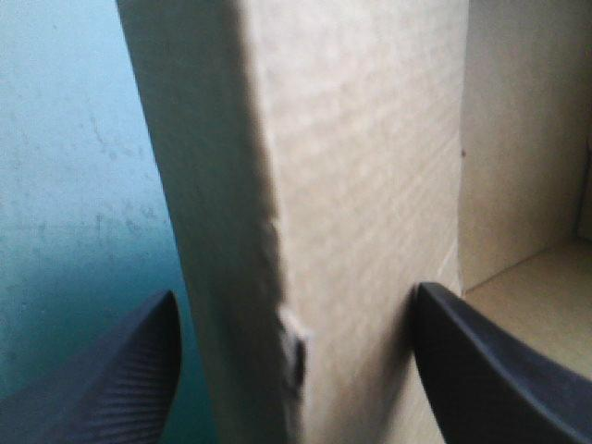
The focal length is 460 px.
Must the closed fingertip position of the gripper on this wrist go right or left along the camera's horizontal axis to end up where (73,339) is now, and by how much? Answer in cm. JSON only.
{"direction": "left", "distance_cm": 13.1}

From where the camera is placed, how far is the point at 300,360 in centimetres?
7.6

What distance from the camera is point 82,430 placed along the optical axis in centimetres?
6.8

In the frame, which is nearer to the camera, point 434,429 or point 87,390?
point 87,390

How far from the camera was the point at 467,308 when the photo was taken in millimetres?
101

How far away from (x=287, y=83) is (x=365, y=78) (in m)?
0.03

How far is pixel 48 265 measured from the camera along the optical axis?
0.915 ft

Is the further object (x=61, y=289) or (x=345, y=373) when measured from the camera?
(x=61, y=289)

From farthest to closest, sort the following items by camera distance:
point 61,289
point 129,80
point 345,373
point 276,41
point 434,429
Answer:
point 129,80, point 61,289, point 434,429, point 345,373, point 276,41

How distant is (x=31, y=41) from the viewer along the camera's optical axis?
12.72 inches

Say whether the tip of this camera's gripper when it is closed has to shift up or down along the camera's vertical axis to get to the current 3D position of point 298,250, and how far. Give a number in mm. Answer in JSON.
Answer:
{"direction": "up", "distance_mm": 23}

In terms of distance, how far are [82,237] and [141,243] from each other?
37 millimetres

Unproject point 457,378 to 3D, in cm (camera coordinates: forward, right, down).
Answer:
(9.4, 3.4, 3.7)

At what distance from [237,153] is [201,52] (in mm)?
16

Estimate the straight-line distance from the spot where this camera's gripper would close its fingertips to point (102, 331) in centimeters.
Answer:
20.7

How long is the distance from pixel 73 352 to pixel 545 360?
26.3cm

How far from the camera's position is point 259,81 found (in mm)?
62

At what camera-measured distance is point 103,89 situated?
0.34 m

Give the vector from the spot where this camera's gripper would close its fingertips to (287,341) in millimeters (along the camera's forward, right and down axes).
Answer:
(-45, -2, -8)

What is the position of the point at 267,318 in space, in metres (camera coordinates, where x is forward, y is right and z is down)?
(0.076, -0.004, 0.020)

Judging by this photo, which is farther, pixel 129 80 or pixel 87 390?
pixel 129 80

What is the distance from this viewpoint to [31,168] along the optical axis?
0.29 meters

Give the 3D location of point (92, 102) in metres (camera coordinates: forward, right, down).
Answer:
(0.333, -0.144, -0.070)

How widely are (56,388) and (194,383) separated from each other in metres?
0.25

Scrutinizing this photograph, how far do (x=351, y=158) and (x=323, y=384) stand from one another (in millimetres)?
41

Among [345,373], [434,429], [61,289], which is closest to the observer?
[345,373]

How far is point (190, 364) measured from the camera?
304 millimetres
